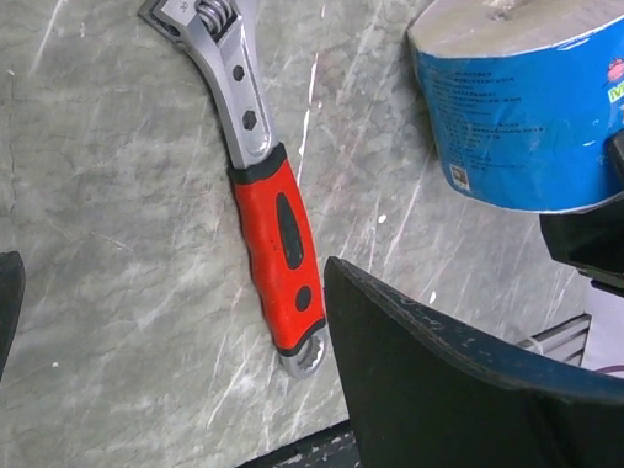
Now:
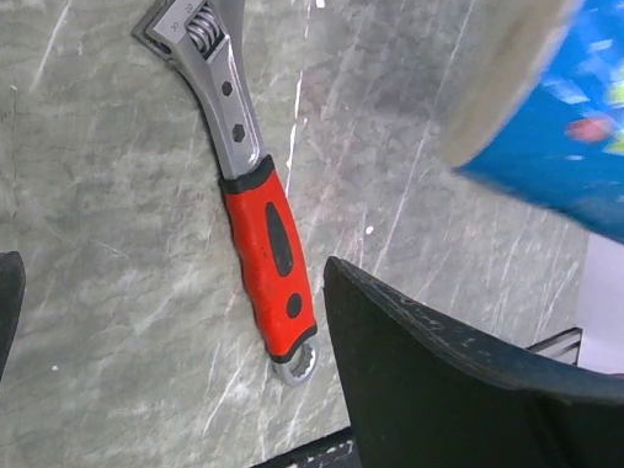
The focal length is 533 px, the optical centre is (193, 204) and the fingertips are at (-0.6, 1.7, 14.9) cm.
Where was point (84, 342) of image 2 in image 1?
[85, 338]
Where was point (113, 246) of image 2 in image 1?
[117, 239]
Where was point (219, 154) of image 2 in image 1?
[229, 142]
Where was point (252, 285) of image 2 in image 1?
[261, 277]
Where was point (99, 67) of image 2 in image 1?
[102, 50]
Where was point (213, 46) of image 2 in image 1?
[225, 27]
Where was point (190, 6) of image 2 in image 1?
out of view
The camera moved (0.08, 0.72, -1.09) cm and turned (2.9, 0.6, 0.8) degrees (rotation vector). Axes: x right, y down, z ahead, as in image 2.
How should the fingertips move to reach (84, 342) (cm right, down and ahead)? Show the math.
Match in image 1: (85, 338)
Lens distortion: small
Without the rotation = (85, 338) rotated by (-2.9, -0.6, -0.8) degrees = (80, 369)
Disparity in y = 369 - 342 = 27 px
Pixels from centre = 369 - 204 = 165 px
Depth = (focal length * move down - pixels from centre * move ahead) / disparity = (533 * 0.72 - 165 * (-1.09)) / 27 = (383.76 - (-179.85)) / 27 = 563.61 / 27 = 20.9 cm
Right of the camera = (x - centre x) * depth / focal length = (84 - 193) * 20.9 / 533 = -4.3 cm
Down from the camera = (y - centre y) * depth / focal length = (342 - 204) * 20.9 / 533 = 5.4 cm
From the fingertips = (right, down, depth) - fingertips = (-4.3, 5.4, 20.9) - (-0.6, 1.7, 14.9) = (-3.7, 3.7, 6.0) cm
Is that point where the fingertips would close? no
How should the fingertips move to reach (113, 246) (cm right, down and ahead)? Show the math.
Match in image 1: (117, 239)
Lens distortion: small
Without the rotation = (117, 239) rotated by (-2.9, -0.6, -0.8) degrees = (112, 267)
Disparity in y = 267 - 246 = 21 px
Pixels from centre = 267 - 204 = 63 px
Depth = (focal length * move down - pixels from centre * move ahead) / disparity = (533 * 0.72 - 63 * (-1.09)) / 21 = (383.76 - (-68.67)) / 21 = 452.43 / 21 = 21.5 cm
Right of the camera = (x - centre x) * depth / focal length = (113 - 193) * 21.5 / 533 = -3.2 cm
Down from the camera = (y - centre y) * depth / focal length = (246 - 204) * 21.5 / 533 = 1.7 cm
From the fingertips = (right, down, depth) - fingertips = (-3.2, 1.7, 21.5) - (-0.6, 1.7, 14.9) = (-2.6, 0.0, 6.6) cm
Is that point where the fingertips would close? no
